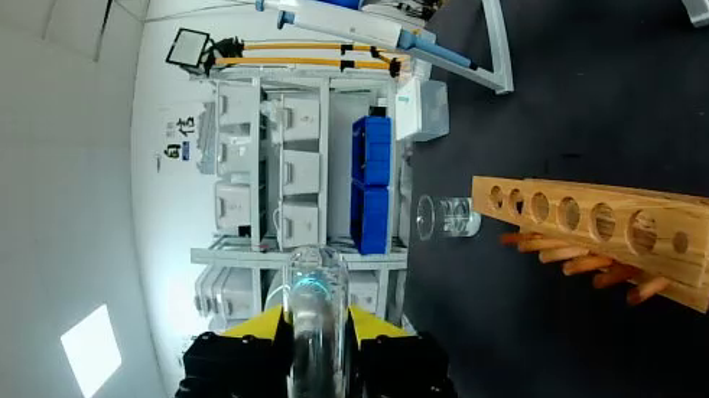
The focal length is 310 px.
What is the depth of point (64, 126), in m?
1.48
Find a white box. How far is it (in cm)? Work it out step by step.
Location: (233, 196)
Edge pixels: (233, 183), (233, 228)
Apparent span = 228 - 183 = 45 px
Real span: about 28.2 cm
Distance = focal length * real span / apparent span = 310 * 28.2 / 45 = 194.3 cm
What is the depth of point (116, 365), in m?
1.85
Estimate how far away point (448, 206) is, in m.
0.40
